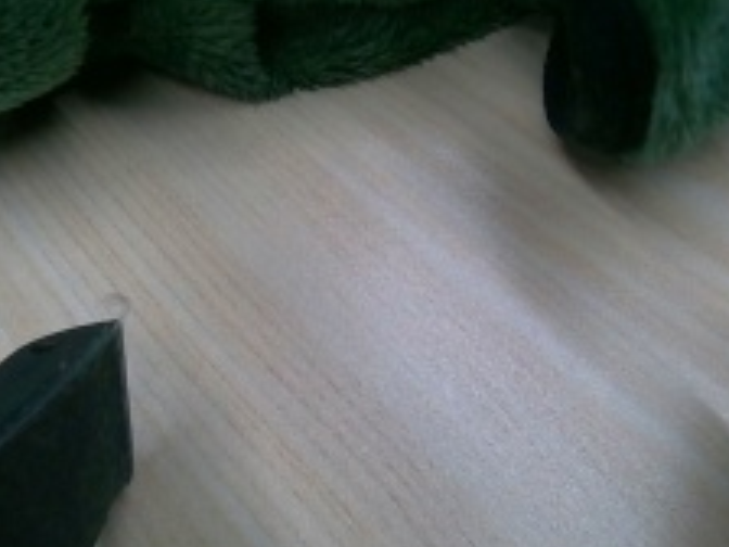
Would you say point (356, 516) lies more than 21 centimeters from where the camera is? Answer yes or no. no
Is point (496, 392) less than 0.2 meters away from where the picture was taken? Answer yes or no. yes
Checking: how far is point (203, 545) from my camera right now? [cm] 9.5 centimeters
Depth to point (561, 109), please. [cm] 12.2 centimeters
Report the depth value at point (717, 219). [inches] 4.8 inches
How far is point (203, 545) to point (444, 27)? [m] 0.102 meters
